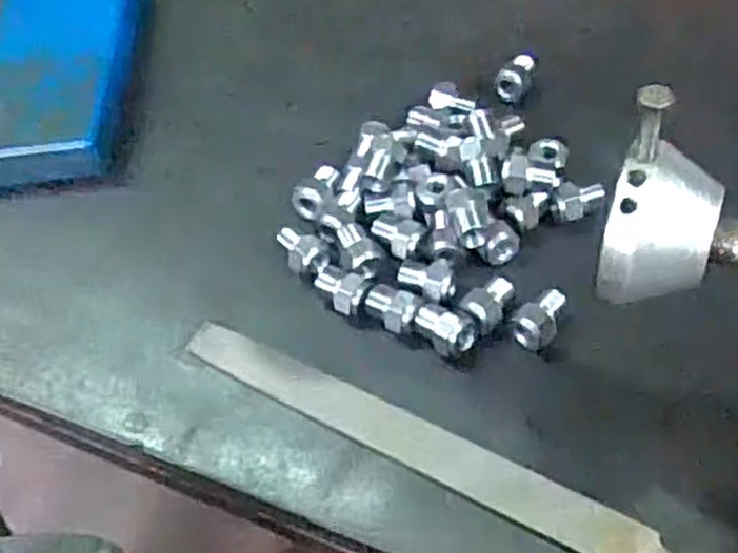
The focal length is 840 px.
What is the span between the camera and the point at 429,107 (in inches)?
20.63

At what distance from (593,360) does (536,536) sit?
0.092 metres

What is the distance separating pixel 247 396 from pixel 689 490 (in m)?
0.217

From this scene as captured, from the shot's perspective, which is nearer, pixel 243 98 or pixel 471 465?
pixel 471 465

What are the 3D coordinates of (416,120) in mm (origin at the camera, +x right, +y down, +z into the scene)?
(29, -96, 515)

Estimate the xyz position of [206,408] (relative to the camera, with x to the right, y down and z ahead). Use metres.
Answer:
(-0.081, 0.067, 0.434)

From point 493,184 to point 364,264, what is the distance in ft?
0.272

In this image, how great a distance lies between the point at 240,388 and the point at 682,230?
0.848ft

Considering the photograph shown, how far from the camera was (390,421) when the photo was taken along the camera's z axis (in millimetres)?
411

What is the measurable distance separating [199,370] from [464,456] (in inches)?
5.81

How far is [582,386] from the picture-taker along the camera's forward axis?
0.409m

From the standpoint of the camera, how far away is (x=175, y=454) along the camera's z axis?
0.424 m

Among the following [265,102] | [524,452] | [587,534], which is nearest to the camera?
[587,534]

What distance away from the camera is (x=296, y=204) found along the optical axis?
1.604ft

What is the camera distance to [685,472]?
0.374 meters

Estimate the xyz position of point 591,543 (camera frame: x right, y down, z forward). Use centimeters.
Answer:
(9.7, 11.6, 36.0)

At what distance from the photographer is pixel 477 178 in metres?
0.457

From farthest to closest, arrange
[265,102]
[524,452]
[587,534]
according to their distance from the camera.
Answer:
[265,102], [524,452], [587,534]

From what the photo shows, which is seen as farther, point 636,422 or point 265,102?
point 265,102

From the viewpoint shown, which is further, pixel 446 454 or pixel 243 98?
pixel 243 98

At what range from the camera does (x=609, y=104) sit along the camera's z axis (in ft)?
1.757

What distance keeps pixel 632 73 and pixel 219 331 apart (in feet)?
1.062

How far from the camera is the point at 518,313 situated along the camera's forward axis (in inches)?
16.58
